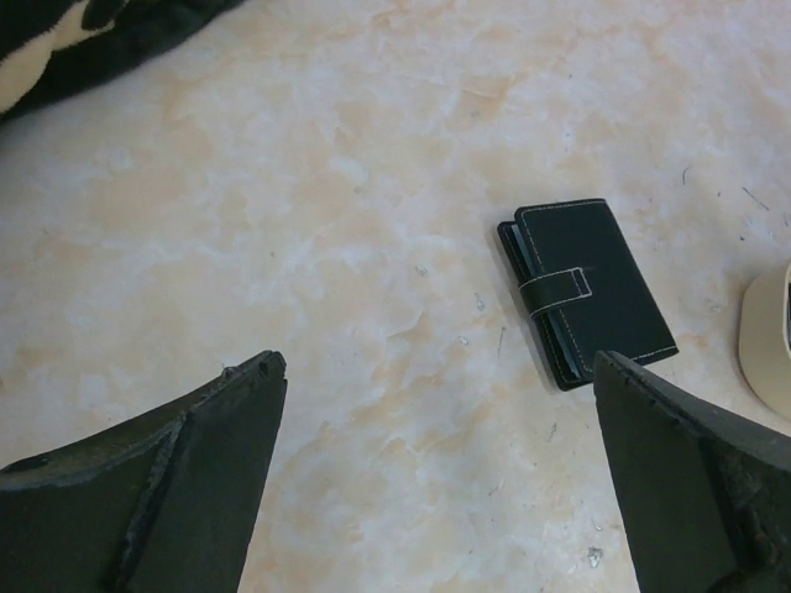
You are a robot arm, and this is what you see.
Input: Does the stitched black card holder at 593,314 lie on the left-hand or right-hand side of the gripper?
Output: right
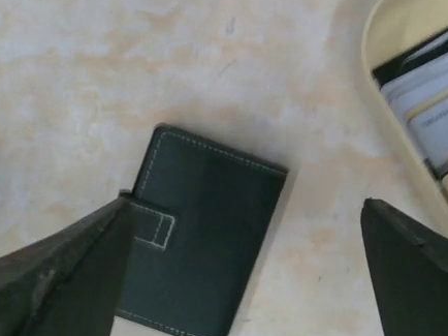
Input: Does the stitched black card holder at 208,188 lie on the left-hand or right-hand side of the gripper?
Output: left
